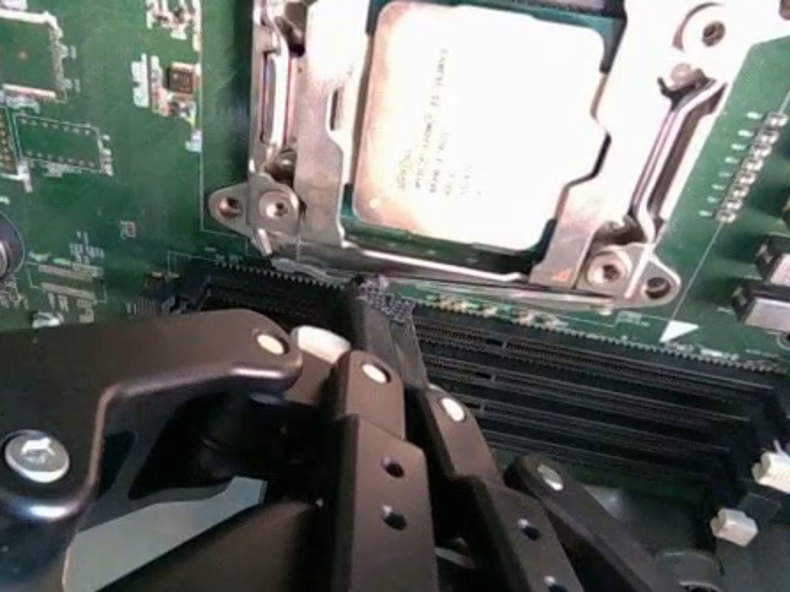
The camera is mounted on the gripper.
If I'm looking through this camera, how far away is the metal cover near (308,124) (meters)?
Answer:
0.134
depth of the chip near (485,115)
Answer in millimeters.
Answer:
126
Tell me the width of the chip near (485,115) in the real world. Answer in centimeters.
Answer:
4.4
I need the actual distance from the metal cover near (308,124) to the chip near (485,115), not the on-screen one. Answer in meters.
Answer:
0.033
